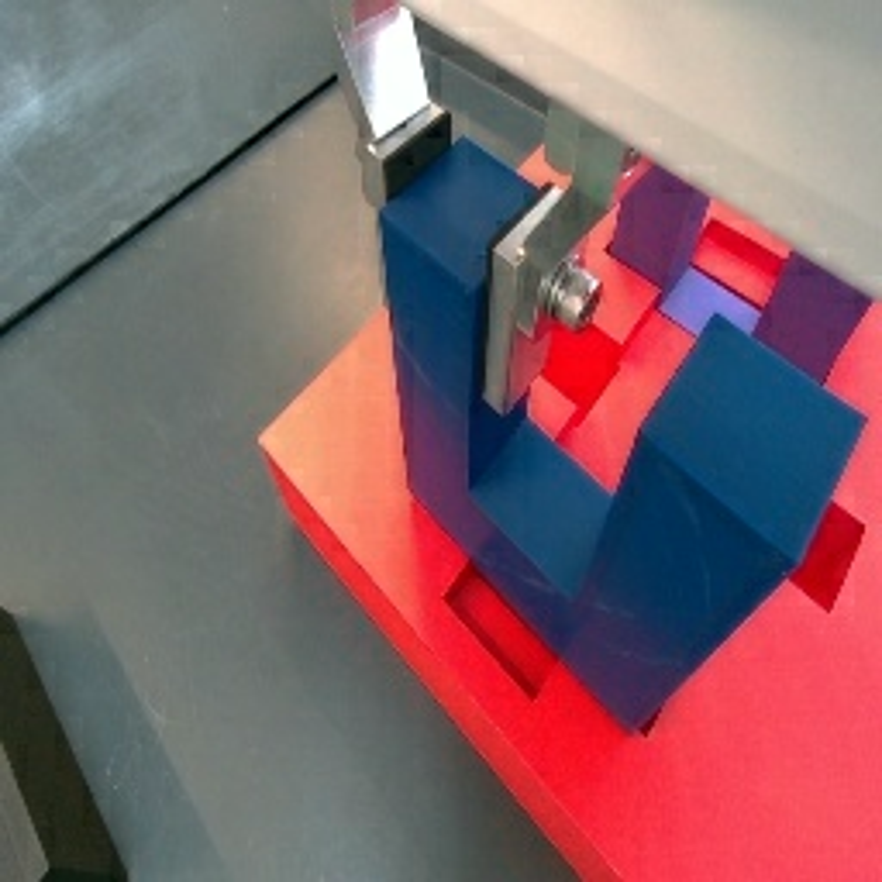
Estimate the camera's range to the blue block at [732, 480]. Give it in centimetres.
9cm

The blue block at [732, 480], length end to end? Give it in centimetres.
10cm

